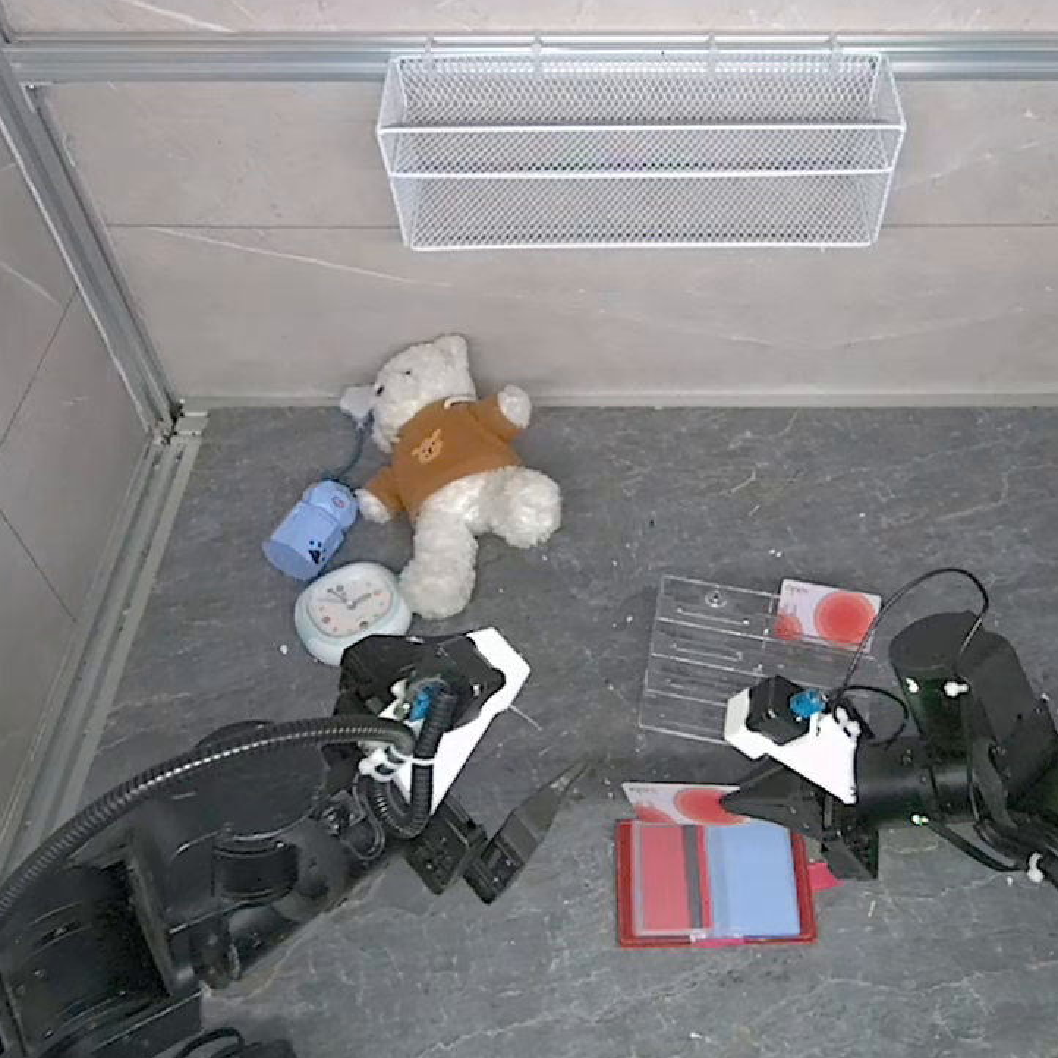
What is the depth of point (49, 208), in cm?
102.6
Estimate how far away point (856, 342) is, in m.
1.202
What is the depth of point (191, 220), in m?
1.085
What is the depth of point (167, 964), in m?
0.445
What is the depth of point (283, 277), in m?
1.112
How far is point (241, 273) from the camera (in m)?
1.124
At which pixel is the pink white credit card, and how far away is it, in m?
(805, 611), 0.937 m
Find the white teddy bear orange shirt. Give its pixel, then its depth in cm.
(447, 459), 107.2 cm
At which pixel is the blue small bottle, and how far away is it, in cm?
(305, 541), 104.6 cm
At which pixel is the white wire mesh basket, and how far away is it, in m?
(550, 163), 0.902 m
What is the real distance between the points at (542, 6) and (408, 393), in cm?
39.7
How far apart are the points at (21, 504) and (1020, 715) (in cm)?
84.9
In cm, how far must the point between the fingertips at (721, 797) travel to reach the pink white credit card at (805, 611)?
24.2
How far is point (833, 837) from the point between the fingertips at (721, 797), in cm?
11.2
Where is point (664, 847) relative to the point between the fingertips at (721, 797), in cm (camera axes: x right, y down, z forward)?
-3.4, 8.6, 15.8
